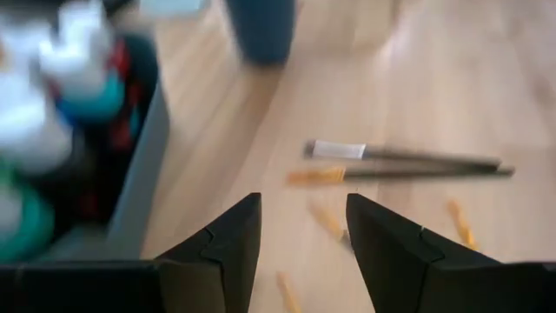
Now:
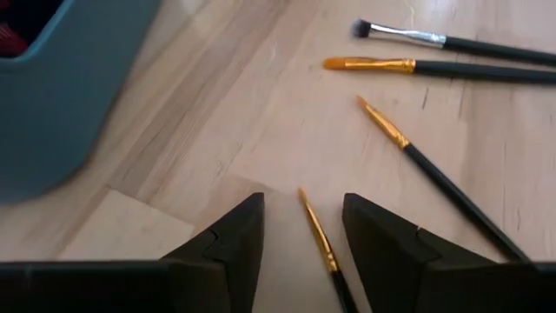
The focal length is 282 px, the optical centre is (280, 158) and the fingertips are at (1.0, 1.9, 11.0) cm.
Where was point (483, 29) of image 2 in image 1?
[390, 138]
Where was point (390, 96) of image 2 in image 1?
[331, 198]
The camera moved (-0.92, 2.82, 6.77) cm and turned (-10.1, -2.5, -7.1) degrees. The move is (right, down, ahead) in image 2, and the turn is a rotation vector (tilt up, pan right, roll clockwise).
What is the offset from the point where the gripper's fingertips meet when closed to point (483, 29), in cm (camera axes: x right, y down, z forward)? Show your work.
In image 1: (390, 138)
Lens distortion: small
With the camera's turn undone = (390, 138) rotated by (10.1, 2.5, 7.1) degrees = (412, 102)
Parallax in y = 102 - 29 = 73 px
Pixels from centre = 102 - 158 = -56 px
Depth = (focal length * move down - pixels from centre * move ahead) / parallax = (282 * 2.82 - (-56) * 6.77) / 73 = (795.24 - (-379.12)) / 73 = 1174.36 / 73 = 16.1 cm
Right of the camera: about 11.8 cm
Down from the camera: about -7.5 cm
Offset = (right, down, depth) - fingertips = (11.8, -7.5, 16.1) - (1.0, 1.9, 11.0) = (10.8, -9.4, 5.1) cm
Between the fingers? no
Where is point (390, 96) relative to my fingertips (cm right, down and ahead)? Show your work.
In image 1: (331, 198)
Lens distortion: small
With the camera's turn undone = (331, 198) rotated by (10.1, 2.5, 7.1) degrees = (341, 155)
Parallax in y = 155 - 96 = 59 px
Pixels from centre = 155 - 158 = -3 px
Depth = (focal length * move down - pixels from centre * move ahead) / parallax = (282 * 2.82 - (-3) * 6.77) / 59 = (795.24 - (-20.31)) / 59 = 815.55 / 59 = 13.8 cm
Right of the camera = (x - centre x) * depth / focal length = (390 - 280) * 13.8 / 282 = 5.4 cm
Down from the camera = (y - centre y) * depth / focal length = (96 - 158) * 13.8 / 282 = -3.0 cm
Offset = (right, down, depth) - fingertips = (5.4, -3.0, 13.8) - (1.0, 1.9, 11.0) = (4.4, -4.9, 2.8) cm
Between the fingers? no
